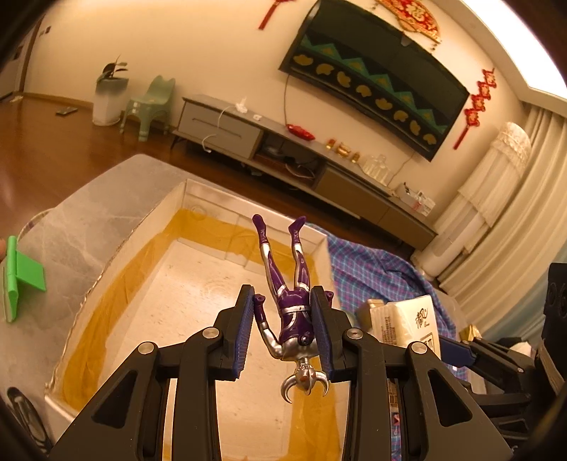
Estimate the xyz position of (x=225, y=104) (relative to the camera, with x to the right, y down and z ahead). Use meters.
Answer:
(-0.406, -0.967, 1.379)

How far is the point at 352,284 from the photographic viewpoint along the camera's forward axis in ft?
1.507

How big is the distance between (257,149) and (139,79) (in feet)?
4.742

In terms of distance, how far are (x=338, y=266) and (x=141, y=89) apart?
2223mm

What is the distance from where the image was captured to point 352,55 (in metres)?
1.096

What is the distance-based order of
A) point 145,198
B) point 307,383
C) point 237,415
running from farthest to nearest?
point 145,198 → point 237,415 → point 307,383

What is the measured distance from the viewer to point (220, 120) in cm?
128.9

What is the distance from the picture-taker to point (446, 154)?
1.481 m

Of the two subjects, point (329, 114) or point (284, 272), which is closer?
point (284, 272)

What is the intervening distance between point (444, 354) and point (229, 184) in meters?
1.507

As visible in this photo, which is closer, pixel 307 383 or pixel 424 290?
pixel 307 383

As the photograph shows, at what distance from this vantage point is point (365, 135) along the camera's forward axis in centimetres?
154.8

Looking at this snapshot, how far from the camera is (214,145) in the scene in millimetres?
1410

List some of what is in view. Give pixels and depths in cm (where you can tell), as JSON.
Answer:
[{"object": "green clip", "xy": [22, 272]}, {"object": "white box", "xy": [166, 209], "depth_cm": 24.6}, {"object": "tissue pack", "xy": [407, 327], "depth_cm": 10.3}]

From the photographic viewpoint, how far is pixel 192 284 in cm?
29.9

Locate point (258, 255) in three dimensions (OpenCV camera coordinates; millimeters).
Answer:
(-34, 31, 344)

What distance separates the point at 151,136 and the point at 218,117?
2.445 feet

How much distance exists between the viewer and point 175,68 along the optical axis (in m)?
1.305
